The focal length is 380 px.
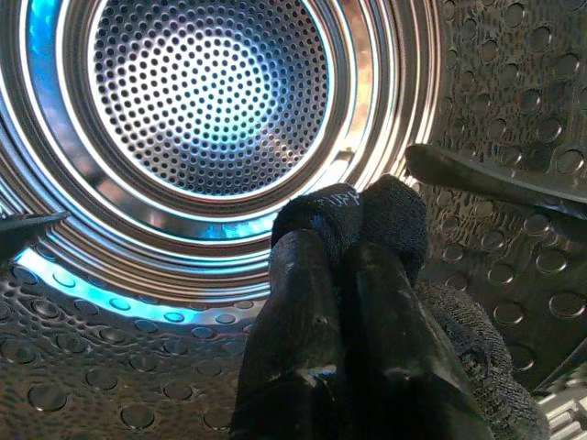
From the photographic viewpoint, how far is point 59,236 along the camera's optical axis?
0.447 metres

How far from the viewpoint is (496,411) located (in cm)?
8.2

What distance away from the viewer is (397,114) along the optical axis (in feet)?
1.730

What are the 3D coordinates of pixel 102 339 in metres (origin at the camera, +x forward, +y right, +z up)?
(0.340, -0.178, -0.110)

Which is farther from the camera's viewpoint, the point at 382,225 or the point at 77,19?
the point at 77,19

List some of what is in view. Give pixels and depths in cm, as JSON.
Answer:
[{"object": "dark knitted garment", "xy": [393, 214], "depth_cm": 9.9}, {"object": "perforated steel drum", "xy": [211, 101], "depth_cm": 51.1}]

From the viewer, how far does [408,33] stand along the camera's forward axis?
0.486 meters

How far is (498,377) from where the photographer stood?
84 mm

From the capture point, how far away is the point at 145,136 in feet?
1.629

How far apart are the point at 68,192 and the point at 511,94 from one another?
0.509 metres

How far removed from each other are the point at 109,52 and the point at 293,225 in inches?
18.57

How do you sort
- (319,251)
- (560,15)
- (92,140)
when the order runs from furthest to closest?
(92,140) > (560,15) > (319,251)

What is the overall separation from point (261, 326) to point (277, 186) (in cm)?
50.6

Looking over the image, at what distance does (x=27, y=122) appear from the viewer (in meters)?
0.415

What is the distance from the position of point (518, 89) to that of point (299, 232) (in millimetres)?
397

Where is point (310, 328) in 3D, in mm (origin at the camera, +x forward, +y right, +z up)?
(60, 2, -17)

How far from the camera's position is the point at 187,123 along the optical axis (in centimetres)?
51.1

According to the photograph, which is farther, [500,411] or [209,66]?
[209,66]
